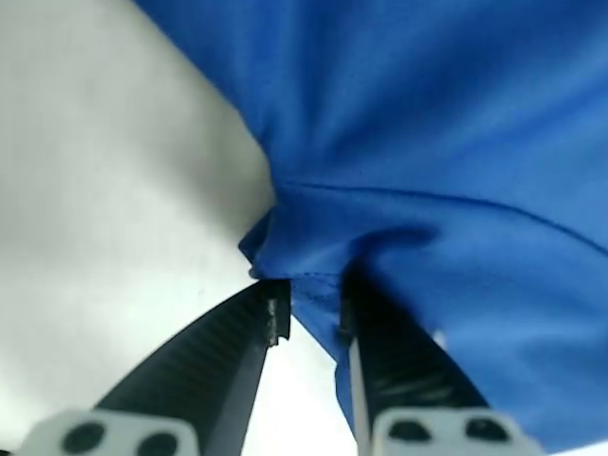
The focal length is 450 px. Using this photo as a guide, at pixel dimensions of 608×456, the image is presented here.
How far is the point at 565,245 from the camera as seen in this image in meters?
0.106

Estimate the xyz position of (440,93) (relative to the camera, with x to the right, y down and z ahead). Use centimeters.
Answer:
(2.7, -2.7, 9.1)

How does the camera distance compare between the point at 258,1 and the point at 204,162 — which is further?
the point at 204,162

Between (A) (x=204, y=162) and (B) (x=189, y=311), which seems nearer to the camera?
(A) (x=204, y=162)

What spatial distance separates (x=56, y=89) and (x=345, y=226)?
7.0 cm

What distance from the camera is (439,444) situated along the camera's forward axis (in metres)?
0.071

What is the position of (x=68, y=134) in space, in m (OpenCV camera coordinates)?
(-0.054, -0.021, 0.106)

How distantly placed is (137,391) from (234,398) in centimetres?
1.8

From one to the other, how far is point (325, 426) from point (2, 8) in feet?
0.480

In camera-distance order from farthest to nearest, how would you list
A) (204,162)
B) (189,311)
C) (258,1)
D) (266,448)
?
(266,448) → (189,311) → (204,162) → (258,1)

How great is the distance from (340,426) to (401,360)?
0.075 meters

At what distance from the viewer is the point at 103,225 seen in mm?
120

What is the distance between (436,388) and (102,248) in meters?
0.091

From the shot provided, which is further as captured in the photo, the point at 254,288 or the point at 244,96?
the point at 254,288

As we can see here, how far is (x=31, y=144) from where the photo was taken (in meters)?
0.108

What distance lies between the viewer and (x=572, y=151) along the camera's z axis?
9.5cm

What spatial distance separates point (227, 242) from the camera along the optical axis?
11.7 cm

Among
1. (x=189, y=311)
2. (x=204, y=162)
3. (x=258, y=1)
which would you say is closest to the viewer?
(x=258, y=1)

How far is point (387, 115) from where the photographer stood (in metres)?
0.095

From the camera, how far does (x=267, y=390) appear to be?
0.493ft

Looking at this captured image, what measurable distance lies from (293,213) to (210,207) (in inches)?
0.81

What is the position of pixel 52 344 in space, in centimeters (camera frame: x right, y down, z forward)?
(-8.1, 3.8, 15.0)

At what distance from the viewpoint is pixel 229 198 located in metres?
0.110
